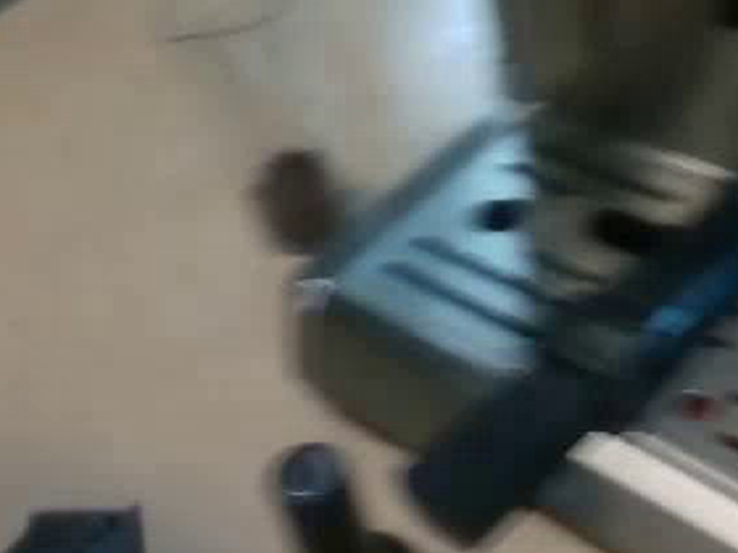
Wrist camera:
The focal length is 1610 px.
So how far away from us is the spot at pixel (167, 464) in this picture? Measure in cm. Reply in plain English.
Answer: The camera sees the spot at pixel (167, 464) at a depth of 58.6 centimeters.
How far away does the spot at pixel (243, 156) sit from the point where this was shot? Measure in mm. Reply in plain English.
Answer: The camera is separated from the spot at pixel (243, 156) by 719 millimeters.
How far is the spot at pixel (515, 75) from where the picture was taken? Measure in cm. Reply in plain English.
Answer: The distance from the camera to the spot at pixel (515, 75) is 56.8 centimeters.
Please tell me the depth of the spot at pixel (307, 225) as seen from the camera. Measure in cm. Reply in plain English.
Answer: In camera coordinates, the spot at pixel (307, 225) has a depth of 65.3 centimeters.
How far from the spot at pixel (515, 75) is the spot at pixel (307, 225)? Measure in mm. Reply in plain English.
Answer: The spot at pixel (515, 75) lies at a distance from the spot at pixel (307, 225) of about 126 millimeters.
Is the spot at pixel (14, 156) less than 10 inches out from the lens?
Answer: nope
